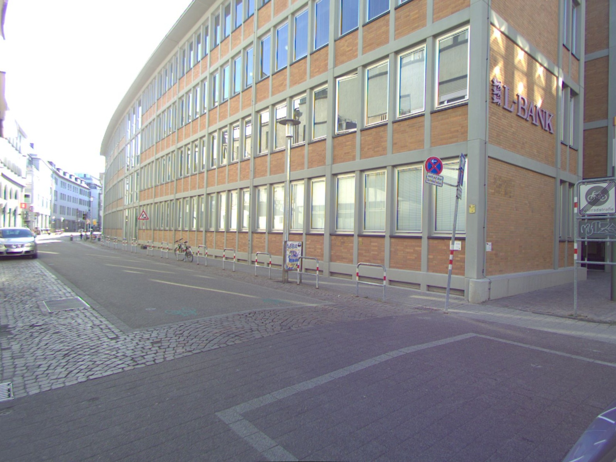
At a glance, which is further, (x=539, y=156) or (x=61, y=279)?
(x=539, y=156)

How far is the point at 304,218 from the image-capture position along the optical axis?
46.2 feet

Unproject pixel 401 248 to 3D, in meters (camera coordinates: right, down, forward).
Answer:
(2.65, 0.47, 10.84)

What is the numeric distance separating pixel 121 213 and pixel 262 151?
2988 centimetres

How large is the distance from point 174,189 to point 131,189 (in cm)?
1489

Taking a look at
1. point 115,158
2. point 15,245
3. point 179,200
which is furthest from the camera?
point 115,158

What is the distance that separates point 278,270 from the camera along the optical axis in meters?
14.3

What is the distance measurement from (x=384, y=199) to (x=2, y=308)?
941 cm

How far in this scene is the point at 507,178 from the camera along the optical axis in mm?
10151

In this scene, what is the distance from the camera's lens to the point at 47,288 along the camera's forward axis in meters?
9.02

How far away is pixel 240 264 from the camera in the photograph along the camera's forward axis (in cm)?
1640

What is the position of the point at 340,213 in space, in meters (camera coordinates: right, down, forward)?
(1.10, -0.56, 12.97)

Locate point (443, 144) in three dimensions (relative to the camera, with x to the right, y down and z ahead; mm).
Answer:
(3488, -2140, 9851)

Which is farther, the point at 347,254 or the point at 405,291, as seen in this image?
the point at 347,254

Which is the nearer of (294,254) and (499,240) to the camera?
(499,240)

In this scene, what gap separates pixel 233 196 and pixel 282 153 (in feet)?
15.0

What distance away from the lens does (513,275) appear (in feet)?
32.6

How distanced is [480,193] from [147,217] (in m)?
25.8

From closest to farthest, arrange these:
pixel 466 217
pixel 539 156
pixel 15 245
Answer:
pixel 466 217
pixel 539 156
pixel 15 245

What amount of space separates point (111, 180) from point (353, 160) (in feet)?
146

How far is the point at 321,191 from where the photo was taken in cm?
1368

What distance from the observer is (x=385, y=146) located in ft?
37.2

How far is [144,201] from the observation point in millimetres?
31548
